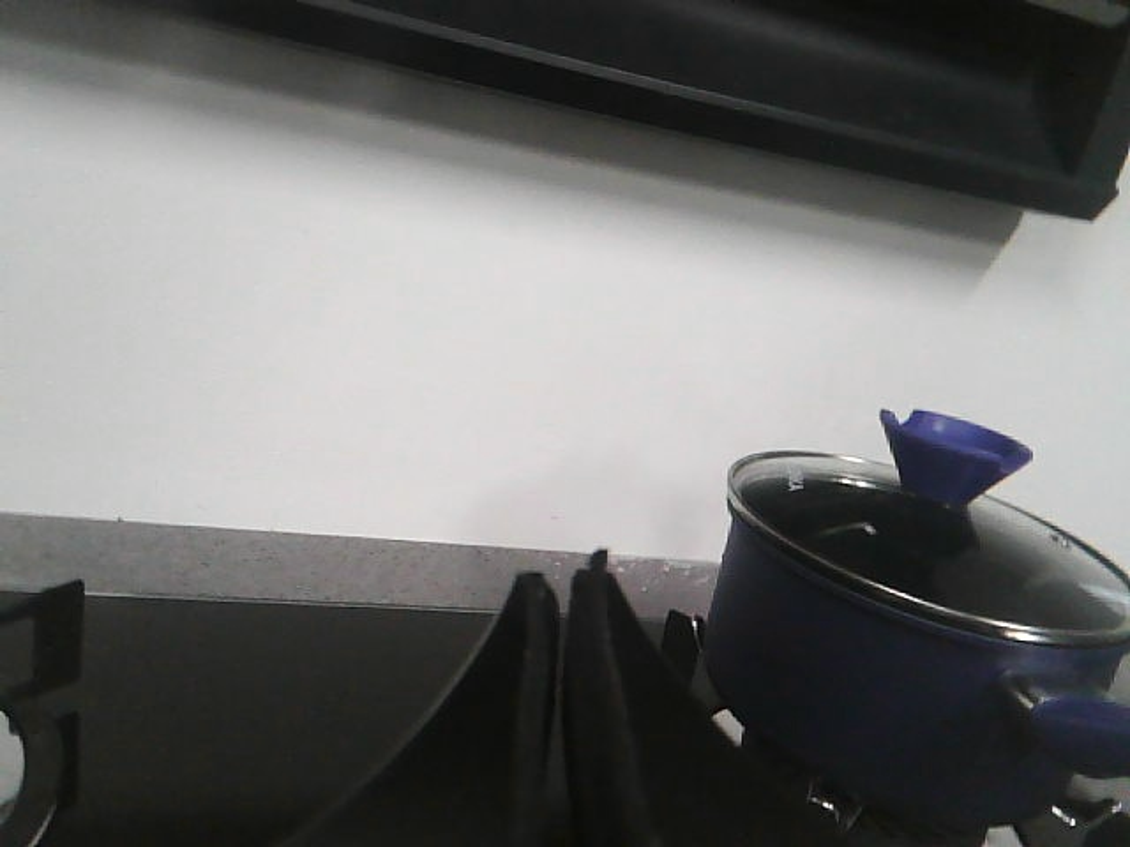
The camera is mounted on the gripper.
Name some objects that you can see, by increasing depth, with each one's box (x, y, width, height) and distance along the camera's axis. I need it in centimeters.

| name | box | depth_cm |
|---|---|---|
| blue pot with lid | [706, 411, 424, 420] | 30.1 |
| black range hood | [205, 0, 925, 219] | 56.8 |

